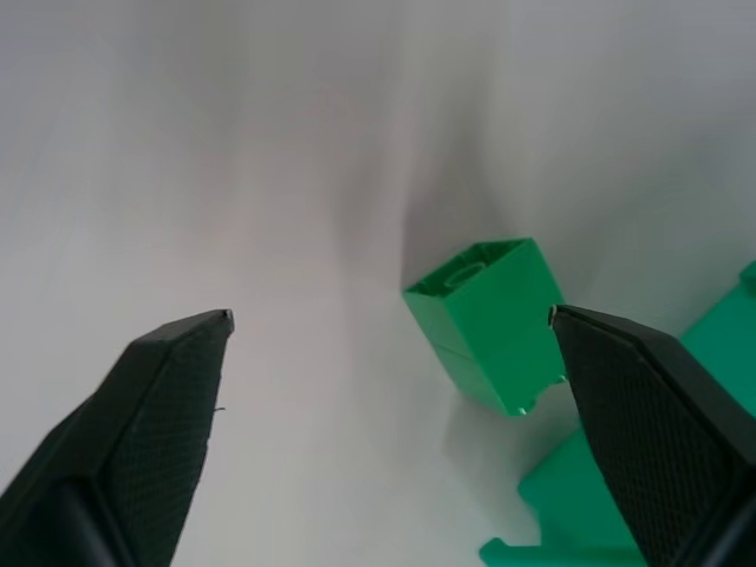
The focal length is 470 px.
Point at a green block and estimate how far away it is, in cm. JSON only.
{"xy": [481, 306], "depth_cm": 12.6}
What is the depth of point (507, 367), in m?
0.13
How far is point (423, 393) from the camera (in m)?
0.16
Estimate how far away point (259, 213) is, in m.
0.14
